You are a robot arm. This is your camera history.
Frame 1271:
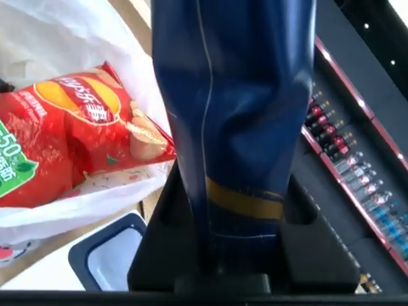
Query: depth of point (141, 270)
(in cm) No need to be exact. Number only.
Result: 7
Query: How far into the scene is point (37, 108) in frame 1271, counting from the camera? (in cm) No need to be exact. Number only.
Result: 23
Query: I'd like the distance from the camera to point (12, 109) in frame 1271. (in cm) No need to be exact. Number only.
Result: 22
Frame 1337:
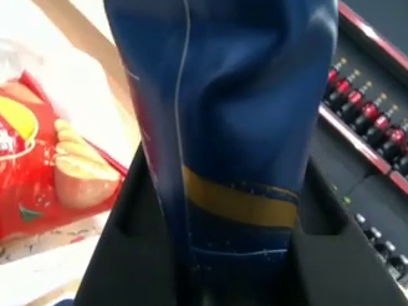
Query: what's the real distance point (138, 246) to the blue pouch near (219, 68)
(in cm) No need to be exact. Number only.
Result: 4
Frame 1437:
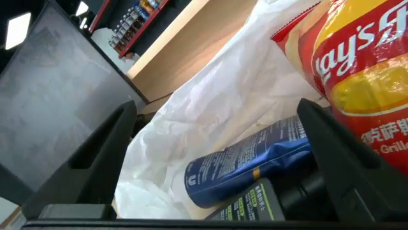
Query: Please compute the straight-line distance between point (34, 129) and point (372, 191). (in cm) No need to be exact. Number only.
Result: 64
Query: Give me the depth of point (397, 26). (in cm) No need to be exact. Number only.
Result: 9
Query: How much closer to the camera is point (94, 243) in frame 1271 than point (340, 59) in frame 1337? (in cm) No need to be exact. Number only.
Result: 183
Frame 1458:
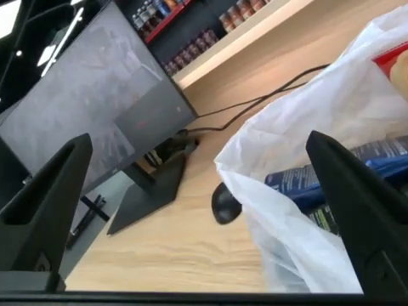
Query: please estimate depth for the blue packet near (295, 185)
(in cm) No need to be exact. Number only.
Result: 30
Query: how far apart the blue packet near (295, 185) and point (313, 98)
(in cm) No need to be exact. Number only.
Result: 9
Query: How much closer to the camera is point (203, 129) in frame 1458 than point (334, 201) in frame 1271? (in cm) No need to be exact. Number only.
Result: 132
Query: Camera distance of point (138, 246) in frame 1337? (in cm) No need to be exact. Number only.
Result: 8
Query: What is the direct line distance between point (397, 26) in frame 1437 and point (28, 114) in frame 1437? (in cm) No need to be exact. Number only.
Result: 65
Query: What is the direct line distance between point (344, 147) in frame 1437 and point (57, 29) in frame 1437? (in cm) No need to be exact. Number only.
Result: 52
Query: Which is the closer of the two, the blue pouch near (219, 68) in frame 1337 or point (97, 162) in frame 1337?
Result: blue pouch near (219, 68) in frame 1337
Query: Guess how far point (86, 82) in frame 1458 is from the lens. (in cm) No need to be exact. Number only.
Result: 56
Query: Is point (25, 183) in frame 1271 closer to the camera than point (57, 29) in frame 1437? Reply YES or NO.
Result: YES.
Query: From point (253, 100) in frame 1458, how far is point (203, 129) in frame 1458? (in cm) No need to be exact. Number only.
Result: 15
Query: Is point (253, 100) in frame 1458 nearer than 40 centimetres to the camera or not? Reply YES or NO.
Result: NO.
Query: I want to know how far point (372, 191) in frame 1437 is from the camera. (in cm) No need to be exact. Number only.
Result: 7
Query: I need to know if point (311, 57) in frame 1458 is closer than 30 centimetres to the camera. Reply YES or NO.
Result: NO.
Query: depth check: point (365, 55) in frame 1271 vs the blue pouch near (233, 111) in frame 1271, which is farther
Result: point (365, 55) in frame 1271
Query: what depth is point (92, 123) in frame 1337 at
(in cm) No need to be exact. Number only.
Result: 32
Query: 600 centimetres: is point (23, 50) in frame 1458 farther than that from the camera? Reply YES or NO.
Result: NO.
